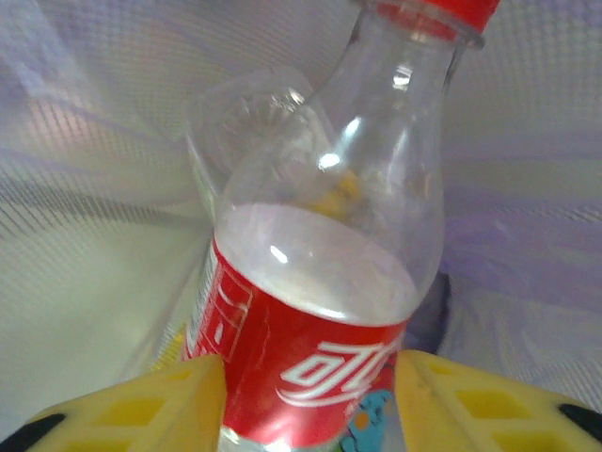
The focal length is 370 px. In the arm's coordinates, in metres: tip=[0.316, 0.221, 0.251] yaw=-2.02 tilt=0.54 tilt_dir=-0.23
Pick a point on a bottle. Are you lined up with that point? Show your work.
Bottle: at (310, 294)
Going straight down, the gripper lands at: (310, 370)
Error right in the picture ≈ 0.003 m
Error up in the picture ≈ 0.020 m
Picture right, in the arm's axes = (cos(yaw), sin(yaw)) = (cos(-2.02), sin(-2.02)) = (-0.434, -0.901)
Picture up, in the arm's axes = (-sin(yaw), cos(yaw)) = (0.901, -0.434)
Move = error right × picture right + error up × picture up = 0.003 × (-0.434, -0.901) + 0.020 × (0.901, -0.434) = (0.017, -0.011) m
Goal = tip + move = (0.316, 0.221) + (0.017, -0.011) = (0.333, 0.210) m
Distance to move = √(0.017² + (-0.011)²) = 0.02025 m
Lined up (within 0.02 m)? 0.02025 ≥ 0.02, so no
